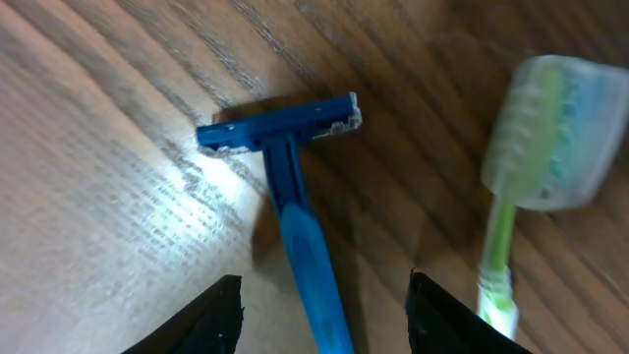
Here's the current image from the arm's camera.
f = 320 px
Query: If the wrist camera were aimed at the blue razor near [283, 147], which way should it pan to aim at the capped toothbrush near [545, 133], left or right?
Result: Right.
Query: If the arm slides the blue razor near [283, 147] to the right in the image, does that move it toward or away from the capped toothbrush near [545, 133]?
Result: Toward.
